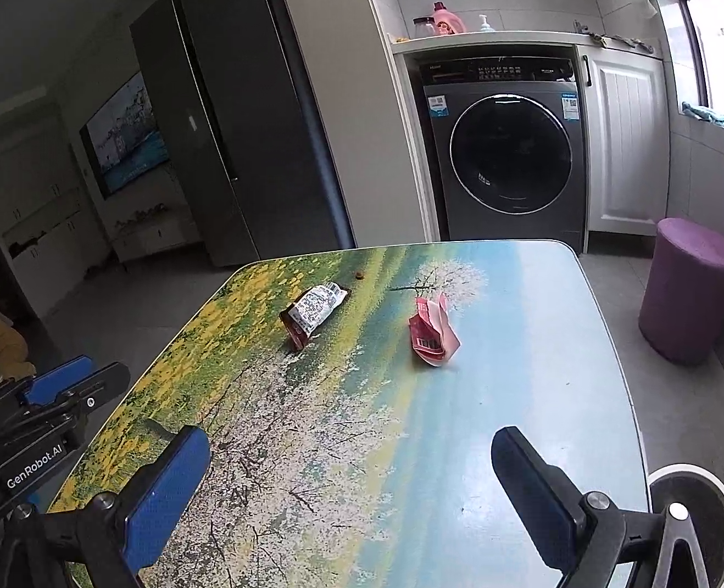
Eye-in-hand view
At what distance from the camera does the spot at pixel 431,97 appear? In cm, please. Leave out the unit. 110.0
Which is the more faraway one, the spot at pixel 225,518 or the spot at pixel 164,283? spot at pixel 164,283
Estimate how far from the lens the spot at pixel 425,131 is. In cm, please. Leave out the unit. 121.2
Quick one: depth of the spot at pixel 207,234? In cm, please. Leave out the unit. 183.5
